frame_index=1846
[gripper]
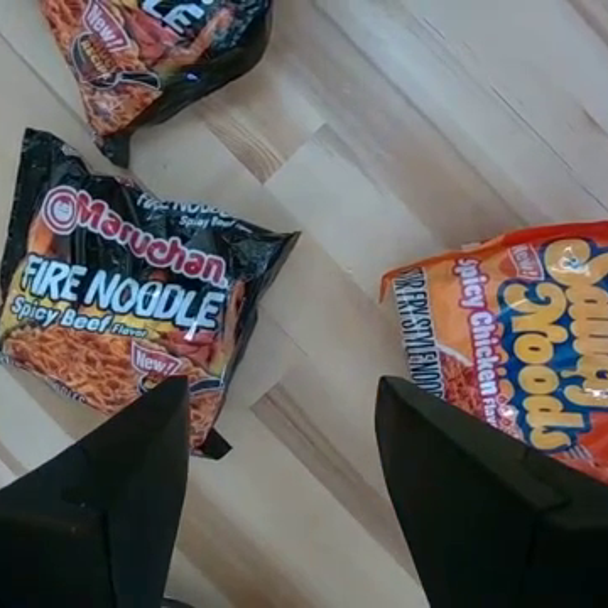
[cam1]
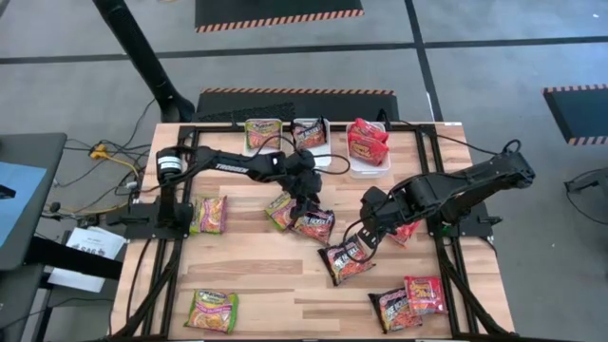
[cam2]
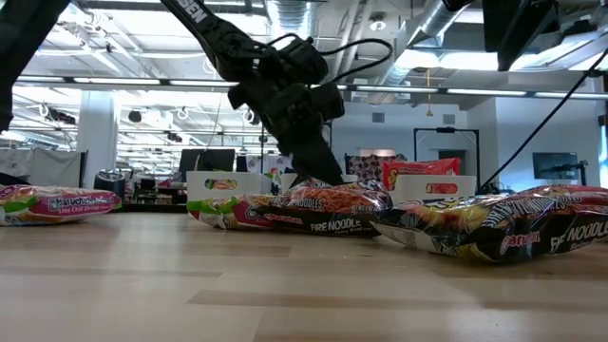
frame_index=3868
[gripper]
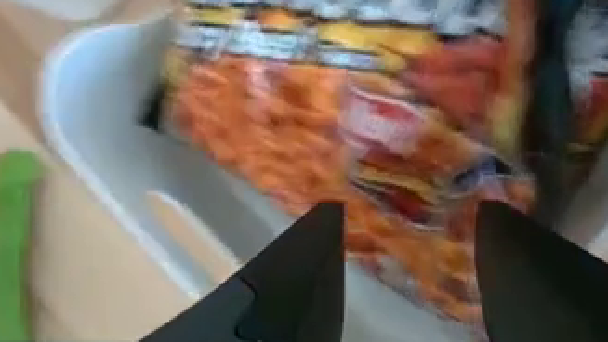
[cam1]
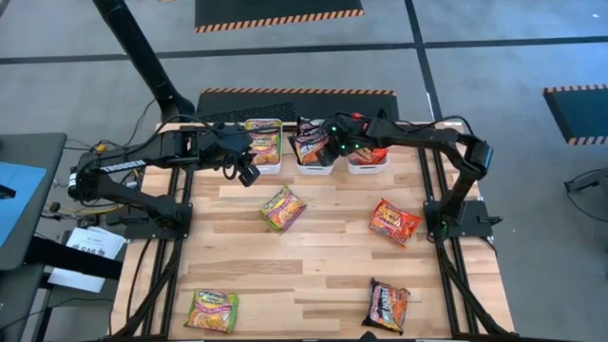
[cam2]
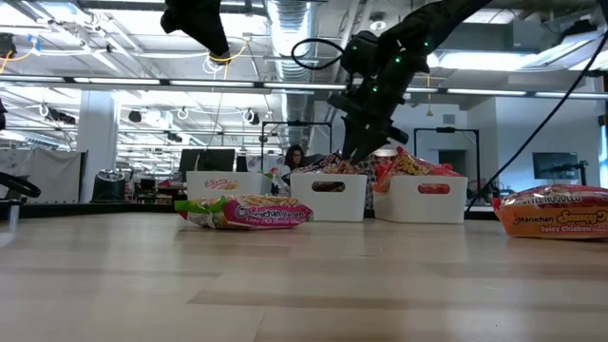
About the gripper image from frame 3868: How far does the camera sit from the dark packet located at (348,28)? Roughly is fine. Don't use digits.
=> Thirteen centimetres.
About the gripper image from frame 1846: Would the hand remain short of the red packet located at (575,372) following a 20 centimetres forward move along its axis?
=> No.
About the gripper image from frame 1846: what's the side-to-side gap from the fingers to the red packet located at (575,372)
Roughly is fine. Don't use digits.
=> Right thirteen centimetres.
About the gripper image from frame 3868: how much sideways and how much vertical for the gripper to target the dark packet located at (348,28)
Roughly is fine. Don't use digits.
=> Left one centimetre; up three centimetres.
